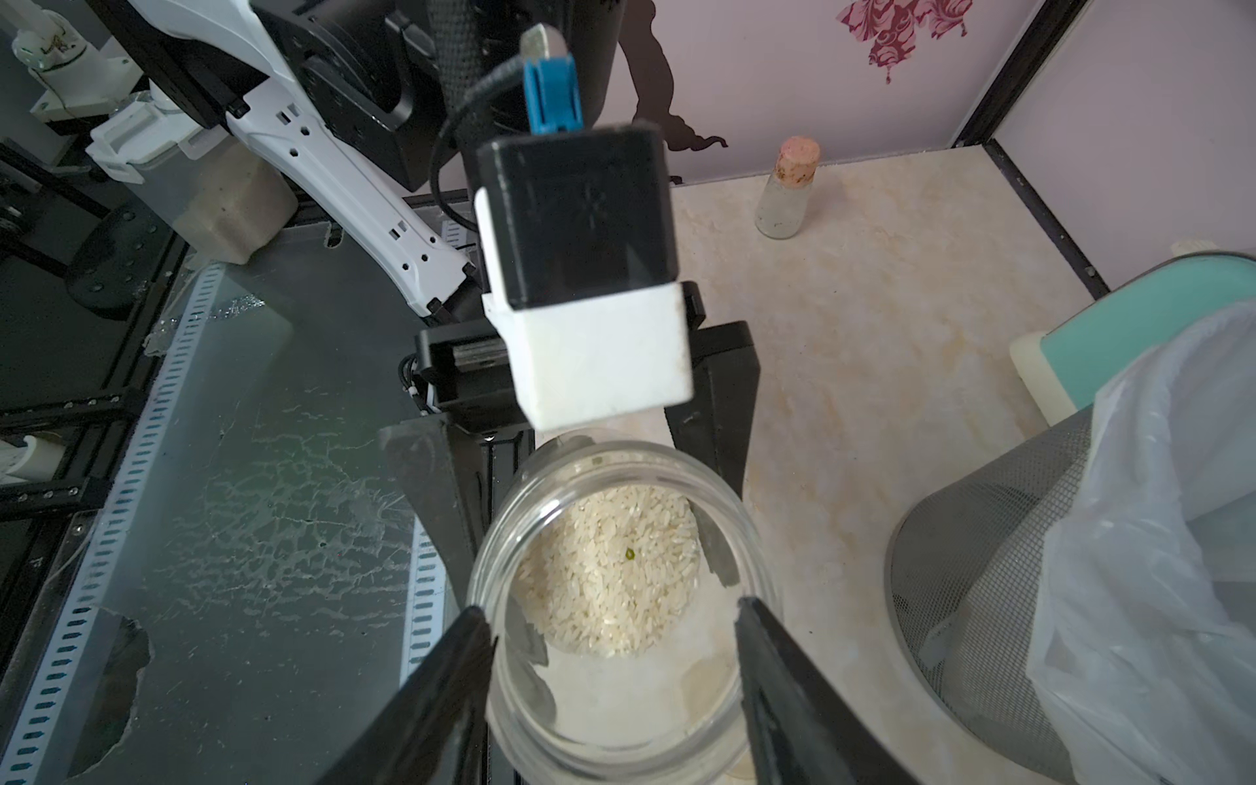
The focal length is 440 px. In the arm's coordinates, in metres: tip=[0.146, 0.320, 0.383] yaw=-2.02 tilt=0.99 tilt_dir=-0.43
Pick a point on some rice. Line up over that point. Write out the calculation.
Rice: pixel (634, 562)
Going straight down, the gripper lands at: (628, 649)
Offset right in the picture ~ 0.005 m
Offset up in the picture ~ 0.022 m
Picture right, in the arm's axes = (cos(yaw), sin(yaw)) = (cos(-2.02), sin(-2.02)) = (-0.434, -0.901)
Picture up, in the arm's axes = (-sin(yaw), cos(yaw)) = (0.901, -0.434)
Move = offset right * picture right + offset up * picture up = 0.005 * (-0.434, -0.901) + 0.022 * (0.901, -0.434) = (0.018, -0.014) m
Target = tip + move = (0.146, 0.320) + (0.018, -0.014) = (0.164, 0.306) m
Distance to move = sqrt(0.018**2 + (-0.014)**2) = 0.023 m
Lined up already (within 0.02 m)? 0.023 >= 0.02, so no
